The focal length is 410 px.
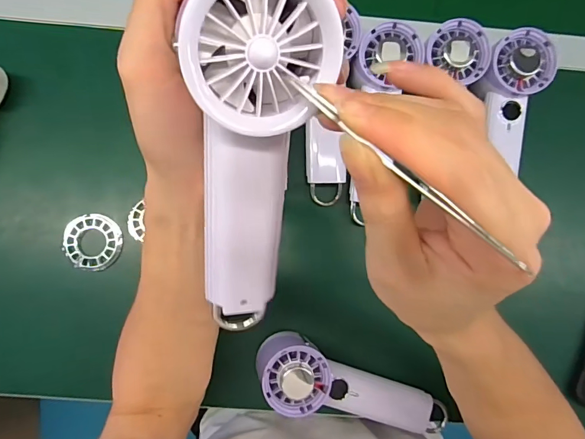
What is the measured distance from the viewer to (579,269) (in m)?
0.462

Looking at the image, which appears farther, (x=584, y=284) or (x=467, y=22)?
(x=584, y=284)

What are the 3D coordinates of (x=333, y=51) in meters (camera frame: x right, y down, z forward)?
(0.016, -0.066, 0.163)

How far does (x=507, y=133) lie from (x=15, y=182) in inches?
20.43

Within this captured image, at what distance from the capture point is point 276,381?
1.214 ft

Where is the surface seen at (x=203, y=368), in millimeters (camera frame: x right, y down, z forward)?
(-74, 124, 335)

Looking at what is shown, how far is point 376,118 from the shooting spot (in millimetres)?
137

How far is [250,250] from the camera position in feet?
0.694

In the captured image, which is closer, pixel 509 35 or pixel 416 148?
pixel 416 148

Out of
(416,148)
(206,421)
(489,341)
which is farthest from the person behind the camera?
(206,421)

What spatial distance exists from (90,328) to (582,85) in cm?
65.1

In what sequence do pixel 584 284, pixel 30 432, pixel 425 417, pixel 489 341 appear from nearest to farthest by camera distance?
pixel 489 341 → pixel 425 417 → pixel 584 284 → pixel 30 432

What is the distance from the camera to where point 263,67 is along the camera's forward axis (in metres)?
0.161

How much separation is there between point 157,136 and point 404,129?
0.116m

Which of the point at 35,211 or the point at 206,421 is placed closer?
the point at 35,211

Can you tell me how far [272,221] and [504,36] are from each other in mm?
341

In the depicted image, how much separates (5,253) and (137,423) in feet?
0.843

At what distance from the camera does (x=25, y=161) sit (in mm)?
440

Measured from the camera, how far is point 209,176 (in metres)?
0.198

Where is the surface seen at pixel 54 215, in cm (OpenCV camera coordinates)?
(-26.0, -0.4, 44.1)

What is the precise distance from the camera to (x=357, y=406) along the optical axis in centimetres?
38.9

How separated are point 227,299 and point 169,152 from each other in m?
0.086

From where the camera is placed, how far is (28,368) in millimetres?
410
